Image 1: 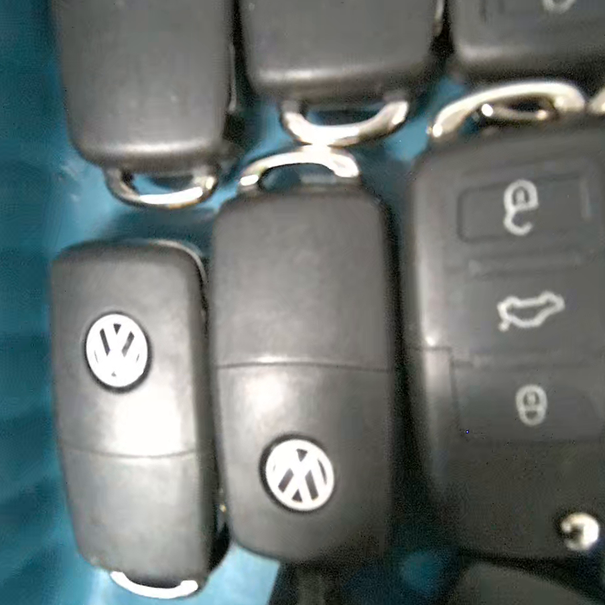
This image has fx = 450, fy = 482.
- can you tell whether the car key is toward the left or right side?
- Left.
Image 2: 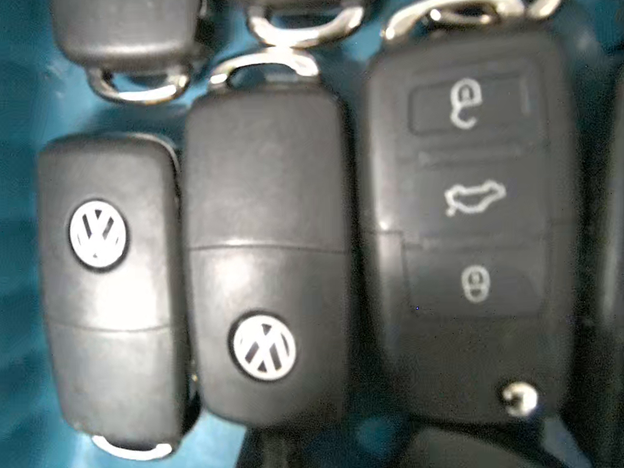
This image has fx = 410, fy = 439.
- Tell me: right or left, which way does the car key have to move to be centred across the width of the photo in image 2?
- Right.
